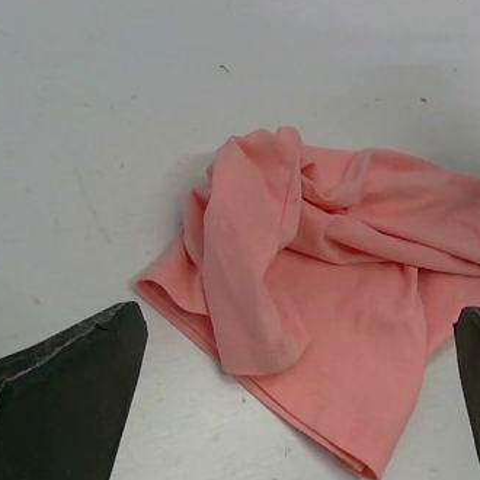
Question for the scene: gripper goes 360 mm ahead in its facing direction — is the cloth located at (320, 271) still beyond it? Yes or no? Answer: no
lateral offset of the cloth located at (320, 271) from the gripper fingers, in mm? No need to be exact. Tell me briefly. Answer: Best guess: 6 mm to the right.
